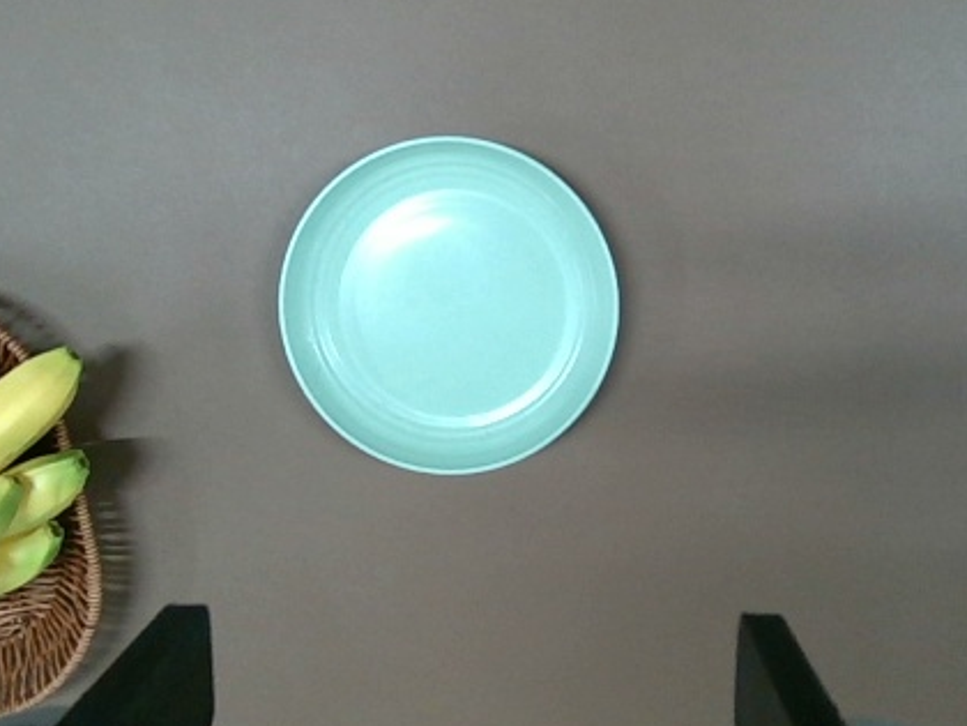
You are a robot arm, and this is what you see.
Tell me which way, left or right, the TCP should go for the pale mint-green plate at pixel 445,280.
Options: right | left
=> left
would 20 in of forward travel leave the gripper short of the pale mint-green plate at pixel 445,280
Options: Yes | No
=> No
